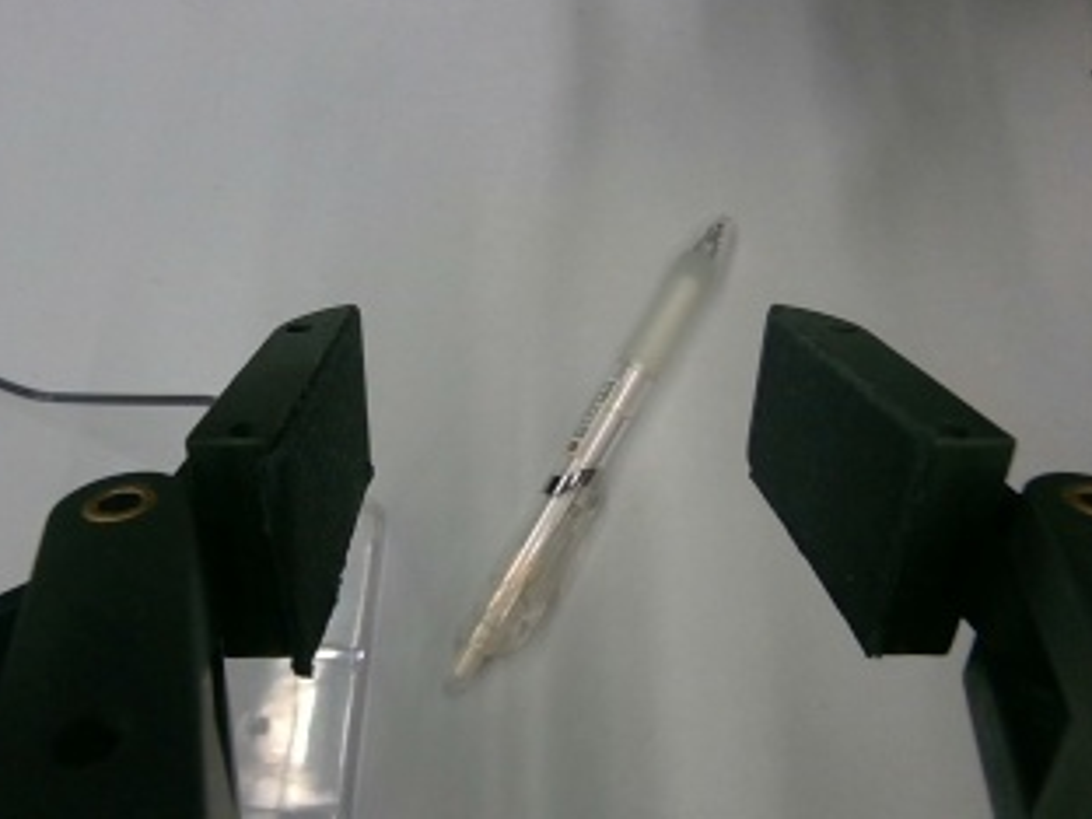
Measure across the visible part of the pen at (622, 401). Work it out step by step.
Physical size ≈ 14.4 cm
Opposite edges: (488, 659), (719, 219)
Size in the image = √((719 - 488)² + (659 - 219)²) = 497 px
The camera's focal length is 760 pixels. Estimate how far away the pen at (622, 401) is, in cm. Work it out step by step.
Depth = focal length × physical size / size in the image = 760 × 14.4 / 497 = 22.0 cm
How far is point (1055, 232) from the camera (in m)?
0.212
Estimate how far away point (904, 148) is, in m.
0.228
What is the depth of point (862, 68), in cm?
23.9
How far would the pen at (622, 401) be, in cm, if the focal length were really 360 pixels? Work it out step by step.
Depth = focal length × physical size / size in the image = 360 × 14.4 / 497 = 10.4 cm
